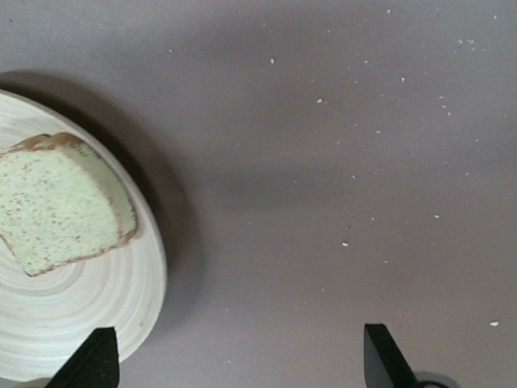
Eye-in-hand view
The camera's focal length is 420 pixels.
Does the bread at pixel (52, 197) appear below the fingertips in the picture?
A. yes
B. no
B.
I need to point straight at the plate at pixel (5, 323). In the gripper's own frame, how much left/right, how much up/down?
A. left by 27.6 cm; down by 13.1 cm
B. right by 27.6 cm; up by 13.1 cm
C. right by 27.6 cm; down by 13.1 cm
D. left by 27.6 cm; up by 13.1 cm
A.
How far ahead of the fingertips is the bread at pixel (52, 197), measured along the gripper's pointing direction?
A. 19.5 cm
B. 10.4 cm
A.
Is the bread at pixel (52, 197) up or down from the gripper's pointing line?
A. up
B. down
A.
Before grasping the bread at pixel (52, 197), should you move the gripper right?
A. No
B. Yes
A.
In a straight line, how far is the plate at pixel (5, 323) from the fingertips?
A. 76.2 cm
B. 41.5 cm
B.
